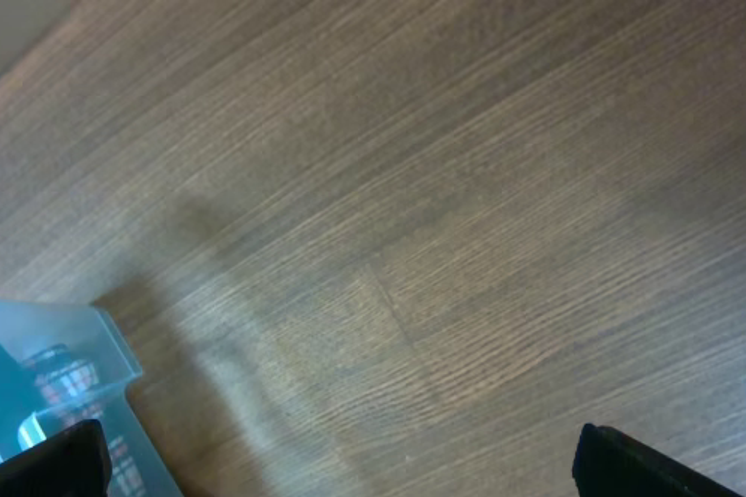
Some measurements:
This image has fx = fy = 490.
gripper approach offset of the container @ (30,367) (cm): 16
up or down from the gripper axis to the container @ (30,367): down
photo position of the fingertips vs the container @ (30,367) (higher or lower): lower
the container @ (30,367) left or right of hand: left
